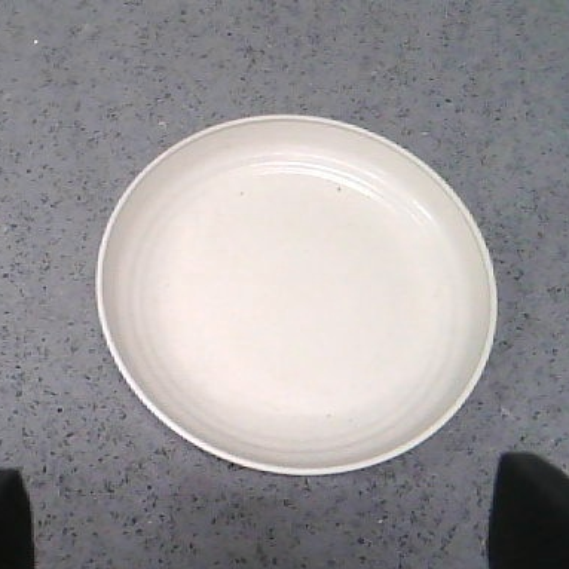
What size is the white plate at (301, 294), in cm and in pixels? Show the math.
Real span ≈ 19.4 cm
Edges: (97, 294), (495, 294)
Apparent span = 495 − 97 = 398 px
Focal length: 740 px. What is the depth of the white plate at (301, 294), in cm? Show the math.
Depth = focal length × real span / apparent span = 740 × 19.4 / 398 = 36.1 cm
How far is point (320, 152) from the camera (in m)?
0.41
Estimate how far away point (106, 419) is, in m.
0.35
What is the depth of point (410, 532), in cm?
34.3
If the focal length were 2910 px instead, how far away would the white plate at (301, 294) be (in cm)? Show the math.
Depth = focal length × real span / apparent span = 2910 × 19.4 / 398 = 141.8 cm
